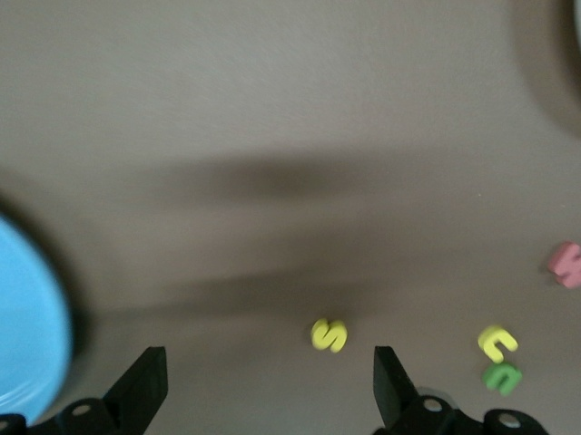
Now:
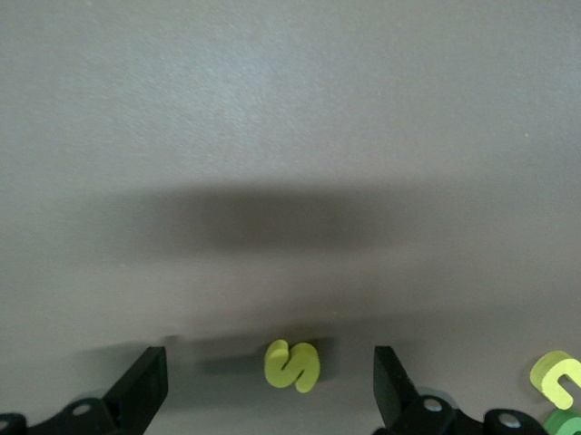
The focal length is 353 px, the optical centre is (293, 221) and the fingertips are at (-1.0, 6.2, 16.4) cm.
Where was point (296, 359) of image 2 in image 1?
[332, 330]
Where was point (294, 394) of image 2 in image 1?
[329, 354]
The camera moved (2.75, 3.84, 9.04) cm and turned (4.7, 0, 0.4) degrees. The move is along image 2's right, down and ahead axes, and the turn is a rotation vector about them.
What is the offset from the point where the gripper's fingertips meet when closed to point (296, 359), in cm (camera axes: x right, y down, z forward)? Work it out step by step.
Match in image 1: (332, 330)
Lens distortion: small
With the camera's turn undone = (332, 330) rotated by (-4.7, 0, -0.4) degrees = (334, 362)
Parallax in x = 334 - 296 = 38 px
Pixels from centre = 334 - 293 = 41 px
Depth = (focal length * move right - pixels from centre * move ahead) / parallax = (353 * 2.75 - 41 * 9.04) / 38 = (970.75 - 370.64) / 38 = 600.11 / 38 = 15.8 cm
Right of the camera = (x - centre x) * depth / focal length = (296 - 293) * 15.8 / 353 = 0.1 cm
Down from the camera = (y - centre y) * depth / focal length = (359 - 221) * 15.8 / 353 = 6.2 cm
Offset = (right, down, depth) - fingertips = (0.1, 6.2, 15.8) - (-1.0, 6.2, 16.4) = (1.1, 0.0, -0.6) cm
Between the fingers? yes
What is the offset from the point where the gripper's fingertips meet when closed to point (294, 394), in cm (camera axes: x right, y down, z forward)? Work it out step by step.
Match in image 1: (329, 354)
Lens distortion: small
With the camera's turn undone = (329, 354) rotated by (-4.7, 0, -0.4) degrees = (331, 388)
Parallax in x = 331 - 294 = 37 px
Pixels from centre = 331 - 293 = 38 px
Depth = (focal length * move right - pixels from centre * move ahead) / parallax = (353 * 2.75 - 38 * 9.04) / 37 = (970.75 - 343.52) / 37 = 627.23 / 37 = 17.0 cm
Right of the camera = (x - centre x) * depth / focal length = (294 - 293) * 17.0 / 353 = 0.0 cm
Down from the camera = (y - centre y) * depth / focal length = (394 - 221) * 17.0 / 353 = 8.3 cm
Offset = (right, down, depth) - fingertips = (0.0, 8.3, 17.0) - (-1.0, 6.2, 16.4) = (1.0, 2.1, 0.6) cm
Between the fingers? no
